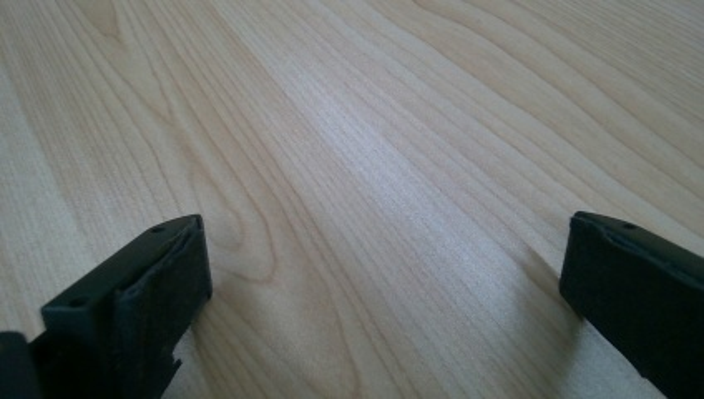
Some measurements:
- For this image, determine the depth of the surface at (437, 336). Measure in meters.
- 0.090 meters.
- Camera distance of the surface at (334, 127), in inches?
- 4.7 inches.
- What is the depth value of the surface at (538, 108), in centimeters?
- 12.3 centimeters.
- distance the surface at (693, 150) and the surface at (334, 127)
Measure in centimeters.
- 11.6 centimeters.
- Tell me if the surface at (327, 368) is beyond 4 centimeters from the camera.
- Yes.
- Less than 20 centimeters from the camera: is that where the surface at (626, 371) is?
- Yes.
